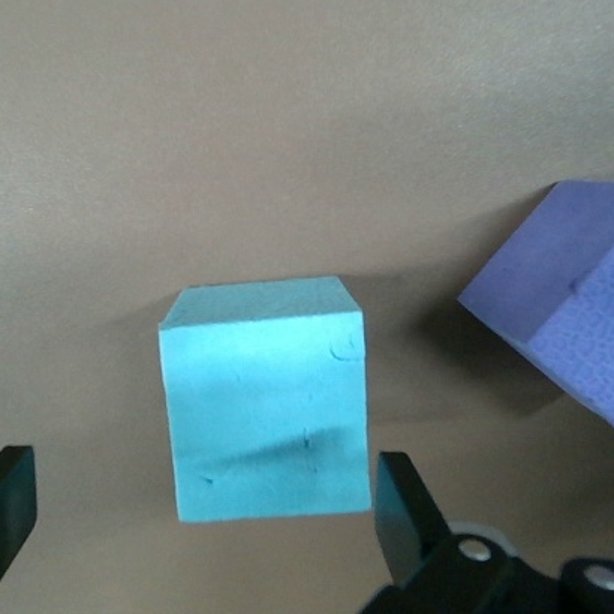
Would a right-to-left scan of this photo reach the bluish block @ 262,358 before the askew purple block @ 599,291?
no
If a vertical crop line were drawn between the askew purple block @ 599,291 and the bluish block @ 262,358, which side, left or right, should you keep to retain the askew purple block @ 599,291?
right
